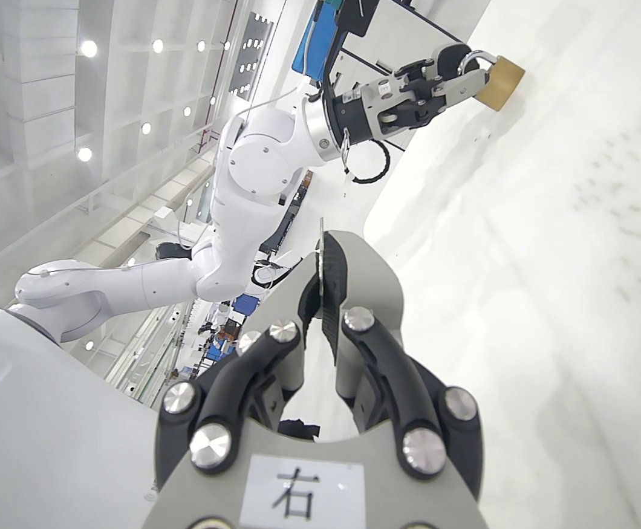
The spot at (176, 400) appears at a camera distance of 3 inches.
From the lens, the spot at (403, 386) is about 3 inches away.
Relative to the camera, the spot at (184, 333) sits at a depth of 199 inches.
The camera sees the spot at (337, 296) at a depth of 4 inches.
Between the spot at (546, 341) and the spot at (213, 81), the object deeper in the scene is the spot at (213, 81).
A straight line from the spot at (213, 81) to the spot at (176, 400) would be 273 inches long.
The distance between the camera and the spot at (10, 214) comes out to 113 inches.
